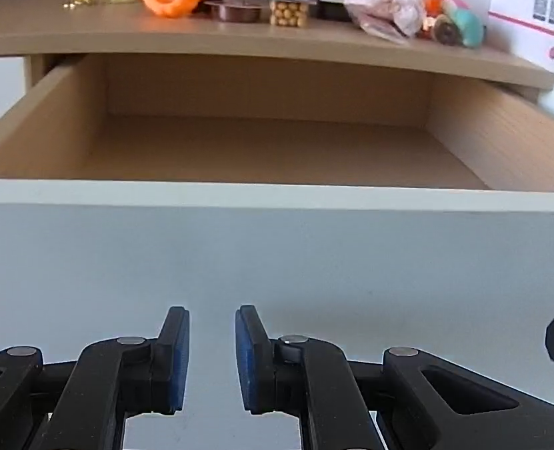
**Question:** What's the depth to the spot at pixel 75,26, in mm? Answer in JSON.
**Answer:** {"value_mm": 357}

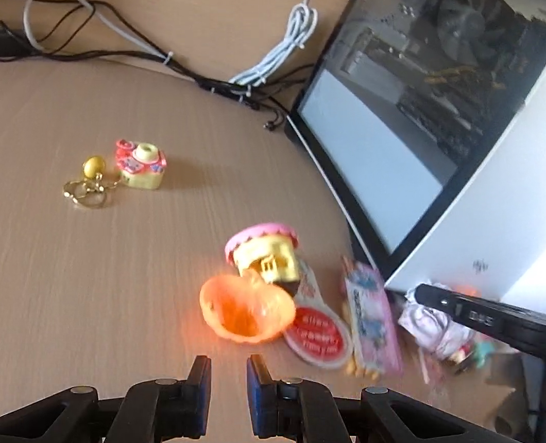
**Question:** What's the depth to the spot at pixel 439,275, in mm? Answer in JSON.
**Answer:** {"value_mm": 344}

